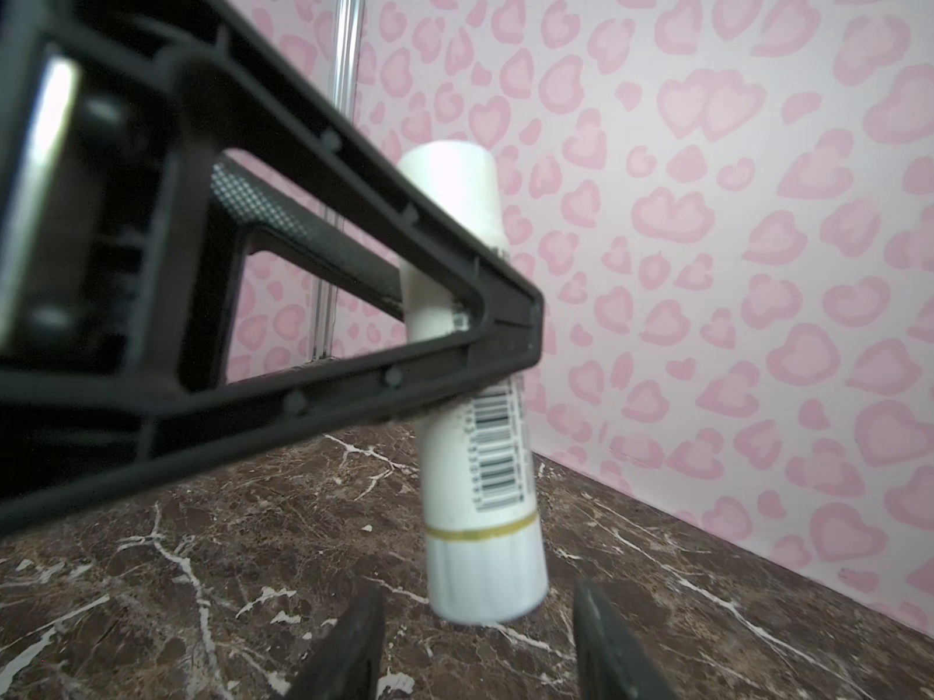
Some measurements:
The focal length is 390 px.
In the gripper's frame, what is the left/right and up/down move toward the white glue stick? Answer in centimetres. A rough figure will do. Return JSON. Count right and down as positive.
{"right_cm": 0, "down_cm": -2}
